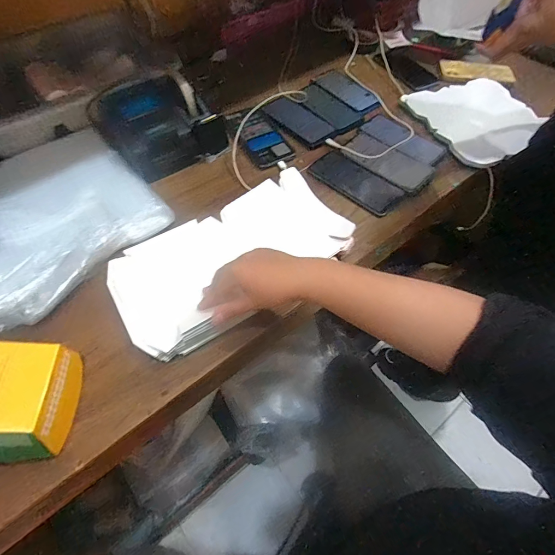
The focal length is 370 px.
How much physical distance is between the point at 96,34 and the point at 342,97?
0.517 metres

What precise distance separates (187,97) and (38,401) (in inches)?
20.38

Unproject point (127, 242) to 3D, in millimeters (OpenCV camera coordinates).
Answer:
(-214, -52, 537)

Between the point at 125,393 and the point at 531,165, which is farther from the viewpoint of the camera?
the point at 531,165

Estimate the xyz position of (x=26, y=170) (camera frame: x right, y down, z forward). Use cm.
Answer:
(-39.8, -17.1, 59.8)

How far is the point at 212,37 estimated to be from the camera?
2.744 ft

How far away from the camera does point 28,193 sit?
0.576 m

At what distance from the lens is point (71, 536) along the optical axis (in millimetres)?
687

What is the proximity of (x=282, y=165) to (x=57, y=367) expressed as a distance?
1.505 feet

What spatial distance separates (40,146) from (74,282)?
0.292 meters

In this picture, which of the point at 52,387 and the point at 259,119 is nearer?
the point at 52,387

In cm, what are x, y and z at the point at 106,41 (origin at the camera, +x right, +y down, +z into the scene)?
(-35.1, -48.9, 76.4)

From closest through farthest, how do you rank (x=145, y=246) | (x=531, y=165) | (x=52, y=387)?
(x=52, y=387), (x=145, y=246), (x=531, y=165)

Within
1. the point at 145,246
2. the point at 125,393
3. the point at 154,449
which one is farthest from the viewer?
the point at 154,449

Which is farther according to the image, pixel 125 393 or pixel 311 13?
pixel 311 13

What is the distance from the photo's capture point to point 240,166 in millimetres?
644

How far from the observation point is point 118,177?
0.602 metres

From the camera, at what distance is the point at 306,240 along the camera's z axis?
0.537 metres

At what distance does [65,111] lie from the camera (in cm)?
63.7

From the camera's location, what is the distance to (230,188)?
2.042 feet

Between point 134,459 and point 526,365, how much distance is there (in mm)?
760

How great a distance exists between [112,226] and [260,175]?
0.832ft

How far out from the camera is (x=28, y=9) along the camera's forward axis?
659 mm
